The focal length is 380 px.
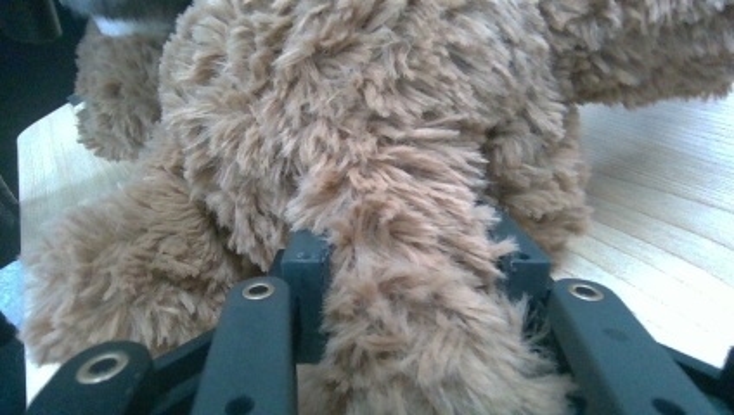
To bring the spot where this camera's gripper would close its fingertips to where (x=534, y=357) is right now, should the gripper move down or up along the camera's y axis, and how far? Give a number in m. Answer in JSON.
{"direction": "down", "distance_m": 0.020}

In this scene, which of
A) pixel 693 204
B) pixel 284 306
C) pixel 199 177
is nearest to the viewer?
pixel 284 306

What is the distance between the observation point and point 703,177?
13.8 centimetres

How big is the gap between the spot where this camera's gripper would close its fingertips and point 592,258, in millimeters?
74

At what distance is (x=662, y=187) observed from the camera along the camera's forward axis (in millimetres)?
141

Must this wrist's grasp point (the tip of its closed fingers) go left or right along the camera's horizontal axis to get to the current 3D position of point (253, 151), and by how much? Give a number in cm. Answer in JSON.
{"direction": "left", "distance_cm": 3.4}

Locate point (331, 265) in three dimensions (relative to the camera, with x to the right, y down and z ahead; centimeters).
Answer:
(-0.7, 1.1, 7.2)

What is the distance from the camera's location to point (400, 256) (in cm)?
7.0

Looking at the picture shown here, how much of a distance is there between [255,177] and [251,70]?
0.02m

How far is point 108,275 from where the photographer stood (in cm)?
8.7

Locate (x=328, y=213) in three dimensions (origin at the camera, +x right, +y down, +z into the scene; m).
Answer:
(-0.008, 0.001, 0.076)

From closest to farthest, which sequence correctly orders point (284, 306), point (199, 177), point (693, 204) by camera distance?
point (284, 306) < point (199, 177) < point (693, 204)

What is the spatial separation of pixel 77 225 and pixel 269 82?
2.31 inches

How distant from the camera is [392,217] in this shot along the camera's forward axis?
0.07 m

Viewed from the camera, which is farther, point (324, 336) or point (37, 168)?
point (37, 168)

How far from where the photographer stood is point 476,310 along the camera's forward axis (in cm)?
6.5

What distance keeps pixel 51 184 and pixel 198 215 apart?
301 millimetres

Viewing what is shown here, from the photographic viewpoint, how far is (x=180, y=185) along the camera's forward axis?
100 mm

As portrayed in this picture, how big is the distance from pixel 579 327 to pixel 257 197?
69mm

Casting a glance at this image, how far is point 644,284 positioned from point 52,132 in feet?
1.71

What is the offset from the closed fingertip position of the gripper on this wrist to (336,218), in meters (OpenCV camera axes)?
(-0.015, -0.004, -0.038)

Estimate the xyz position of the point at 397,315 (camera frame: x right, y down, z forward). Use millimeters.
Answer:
(5, 19, 66)

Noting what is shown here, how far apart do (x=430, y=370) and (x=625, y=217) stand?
116 millimetres

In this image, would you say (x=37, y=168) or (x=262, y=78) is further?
(x=37, y=168)

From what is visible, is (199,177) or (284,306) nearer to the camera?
(284,306)

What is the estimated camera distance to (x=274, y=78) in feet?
0.27

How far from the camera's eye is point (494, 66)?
0.08 m
